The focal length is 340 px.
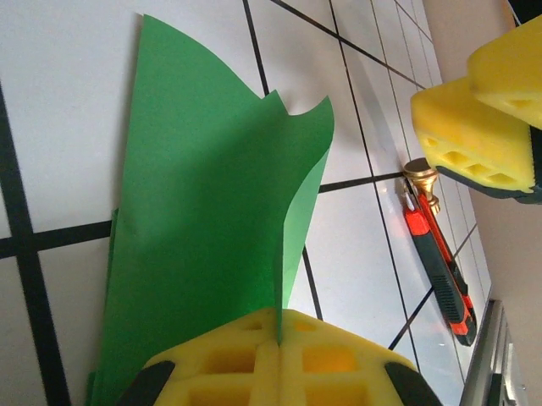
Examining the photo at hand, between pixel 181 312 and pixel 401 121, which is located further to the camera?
pixel 401 121

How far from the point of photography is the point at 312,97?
18.1 centimetres

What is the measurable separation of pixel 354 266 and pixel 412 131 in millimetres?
209

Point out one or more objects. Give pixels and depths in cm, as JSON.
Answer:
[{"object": "creased wings", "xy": [203, 211], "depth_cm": 10.7}]

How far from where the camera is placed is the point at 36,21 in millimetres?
80

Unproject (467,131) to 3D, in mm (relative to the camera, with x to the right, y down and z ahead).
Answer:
(81, -30, 136)

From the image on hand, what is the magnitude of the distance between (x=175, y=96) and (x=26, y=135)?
45 mm

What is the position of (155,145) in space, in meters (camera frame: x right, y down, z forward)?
(-0.033, -0.017, 0.098)

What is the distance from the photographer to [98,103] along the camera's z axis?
0.289 ft

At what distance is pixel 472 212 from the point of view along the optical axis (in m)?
0.518

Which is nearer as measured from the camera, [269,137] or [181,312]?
[181,312]

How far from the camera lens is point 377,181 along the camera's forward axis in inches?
9.10

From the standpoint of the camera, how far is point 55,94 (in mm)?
80

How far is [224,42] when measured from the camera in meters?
0.133

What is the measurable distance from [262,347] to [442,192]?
0.377 m

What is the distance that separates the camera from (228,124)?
0.123 m

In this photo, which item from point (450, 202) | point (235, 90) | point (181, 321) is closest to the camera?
point (181, 321)

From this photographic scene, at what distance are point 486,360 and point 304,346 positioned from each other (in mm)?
434
